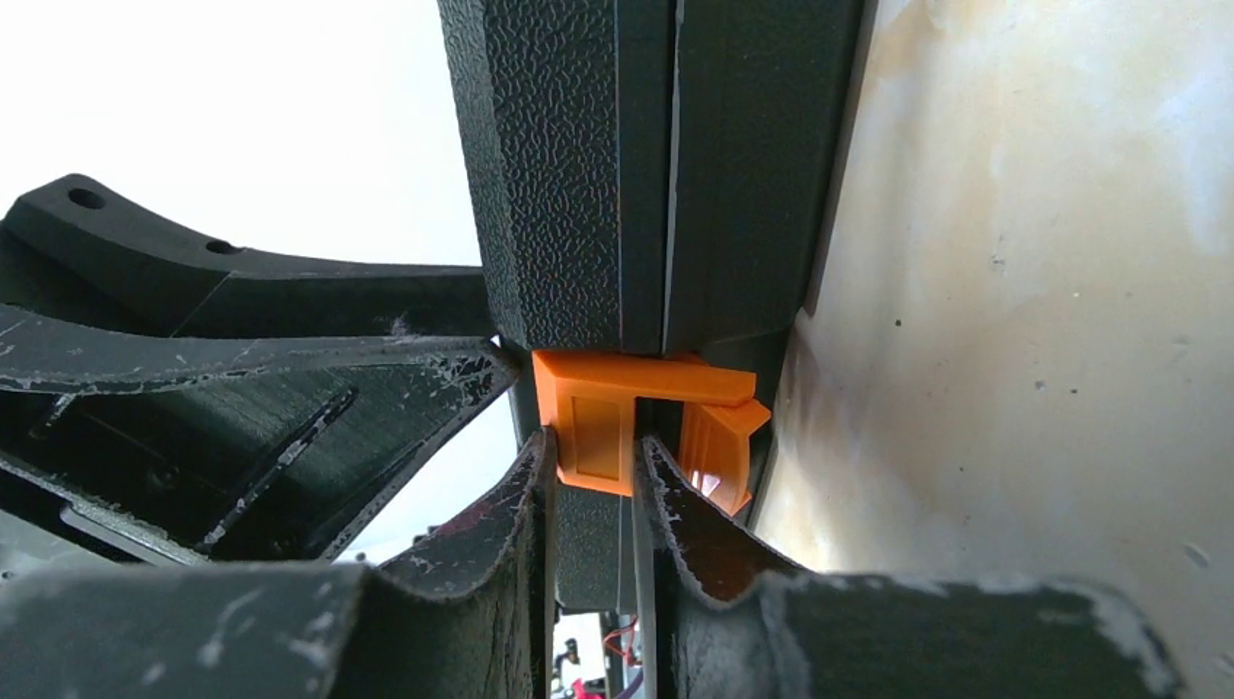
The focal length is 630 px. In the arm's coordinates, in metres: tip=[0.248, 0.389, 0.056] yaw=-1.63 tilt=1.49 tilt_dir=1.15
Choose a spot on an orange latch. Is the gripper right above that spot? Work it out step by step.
Orange latch: pixel (588, 382)
Where the gripper would land: (600, 440)
Error right in the picture: about 0.012 m
Error up in the picture: about 0.024 m
Picture right, in the arm's axes = (cos(yaw), sin(yaw)) = (cos(-1.63), sin(-1.63)) = (-0.059, -0.998)
Picture up, in the arm's axes = (-sin(yaw), cos(yaw)) = (0.998, -0.059)
Move = error right * picture right + error up * picture up = 0.012 * (-0.059, -0.998) + 0.024 * (0.998, -0.059) = (0.023, -0.013) m
Goal = tip + move = (0.248, 0.389) + (0.023, -0.013) = (0.271, 0.376) m
Length of the move = sqrt(0.023^2 + (-0.013)^2) = 0.026 m
Lined up (within 0.02 m)? 0.026 >= 0.02, so no
